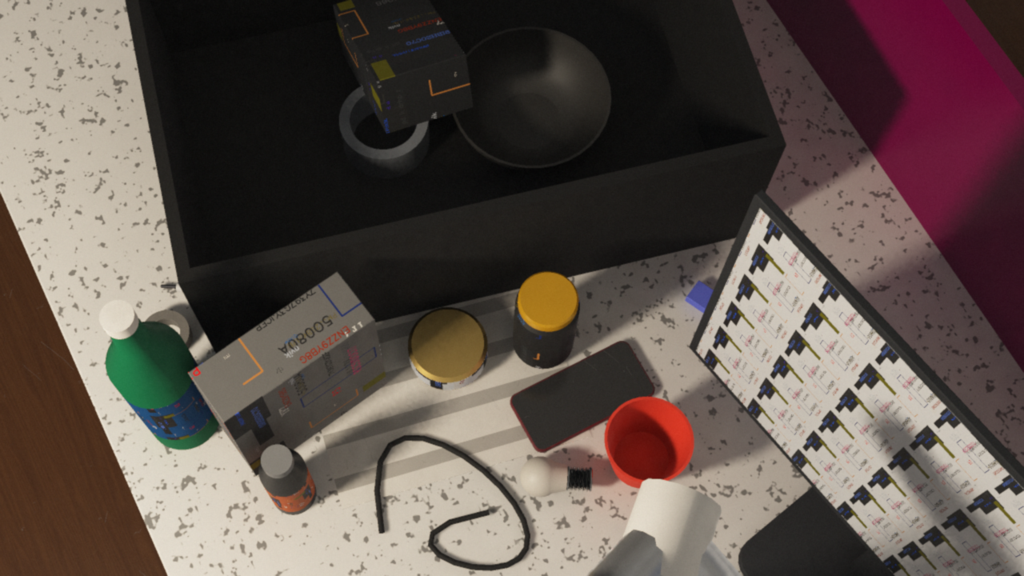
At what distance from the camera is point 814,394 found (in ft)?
3.943

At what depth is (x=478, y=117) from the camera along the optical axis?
5.234ft

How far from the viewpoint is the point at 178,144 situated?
1475 millimetres

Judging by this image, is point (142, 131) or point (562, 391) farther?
point (142, 131)

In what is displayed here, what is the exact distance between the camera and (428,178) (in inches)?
62.24

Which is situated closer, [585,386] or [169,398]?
[169,398]

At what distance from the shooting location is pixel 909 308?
1539 mm

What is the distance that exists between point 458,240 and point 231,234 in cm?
31.7

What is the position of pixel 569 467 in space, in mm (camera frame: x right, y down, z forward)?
(59, 185, 1434)

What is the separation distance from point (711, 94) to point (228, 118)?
55.2cm

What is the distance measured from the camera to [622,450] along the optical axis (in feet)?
4.814

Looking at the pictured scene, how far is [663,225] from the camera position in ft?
4.833

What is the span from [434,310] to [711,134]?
1.225 ft

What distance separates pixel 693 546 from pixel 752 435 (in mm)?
515

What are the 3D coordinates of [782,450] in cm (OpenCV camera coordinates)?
(26.3, 15.8, 135.2)

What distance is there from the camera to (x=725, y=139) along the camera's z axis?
4.971 feet

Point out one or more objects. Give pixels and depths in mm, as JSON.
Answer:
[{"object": "bottle", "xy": [286, 480], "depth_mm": 1335}]

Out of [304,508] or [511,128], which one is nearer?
[304,508]
